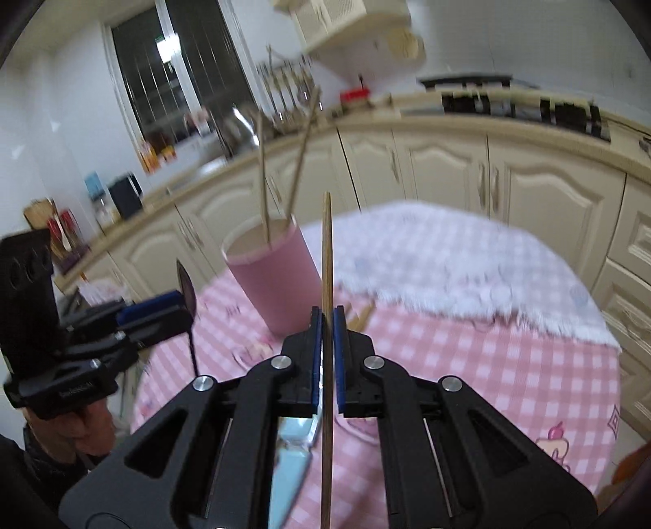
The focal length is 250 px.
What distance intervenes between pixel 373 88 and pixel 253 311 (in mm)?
1777

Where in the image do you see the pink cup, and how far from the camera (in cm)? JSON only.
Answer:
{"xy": [281, 281], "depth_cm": 22.7}

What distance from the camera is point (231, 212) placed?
110.2cm

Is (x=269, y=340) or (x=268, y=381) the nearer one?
(x=268, y=381)

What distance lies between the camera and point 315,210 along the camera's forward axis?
4.276 feet

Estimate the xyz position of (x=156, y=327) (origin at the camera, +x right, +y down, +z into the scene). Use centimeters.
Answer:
(-10.4, 4.6, 12.1)

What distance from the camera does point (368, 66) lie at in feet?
4.60

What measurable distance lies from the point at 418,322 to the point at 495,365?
90mm

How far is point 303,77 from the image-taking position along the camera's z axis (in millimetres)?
1474

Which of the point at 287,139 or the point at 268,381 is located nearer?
the point at 268,381

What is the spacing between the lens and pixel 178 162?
1368mm

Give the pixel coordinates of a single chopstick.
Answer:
(326, 252)

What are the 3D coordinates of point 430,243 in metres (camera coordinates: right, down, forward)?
(0.137, -0.009, 0.316)

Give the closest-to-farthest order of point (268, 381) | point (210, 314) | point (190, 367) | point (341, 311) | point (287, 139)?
point (268, 381) < point (341, 311) < point (190, 367) < point (210, 314) < point (287, 139)

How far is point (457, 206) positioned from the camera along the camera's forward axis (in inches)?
30.33

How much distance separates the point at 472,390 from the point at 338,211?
1340 mm

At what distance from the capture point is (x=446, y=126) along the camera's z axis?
2.076 feet

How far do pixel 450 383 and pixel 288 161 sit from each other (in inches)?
46.91

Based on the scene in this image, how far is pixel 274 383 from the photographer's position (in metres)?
0.07
